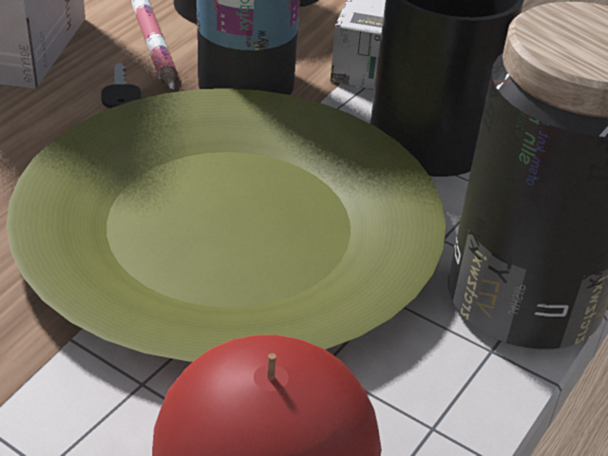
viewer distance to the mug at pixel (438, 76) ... 49.1 centimeters.
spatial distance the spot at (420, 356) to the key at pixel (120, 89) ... 26.2 centimeters.
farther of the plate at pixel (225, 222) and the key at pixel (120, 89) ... The key.
